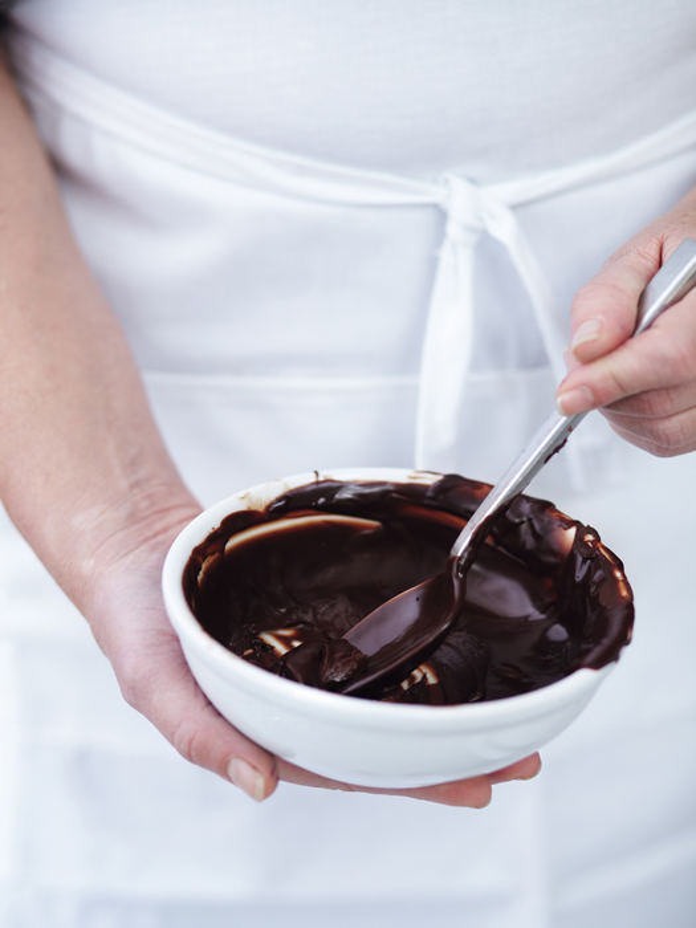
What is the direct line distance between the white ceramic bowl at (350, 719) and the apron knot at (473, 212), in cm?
27.0cm
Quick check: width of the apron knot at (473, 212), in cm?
3.0cm
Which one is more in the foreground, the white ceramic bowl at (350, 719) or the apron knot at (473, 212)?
the white ceramic bowl
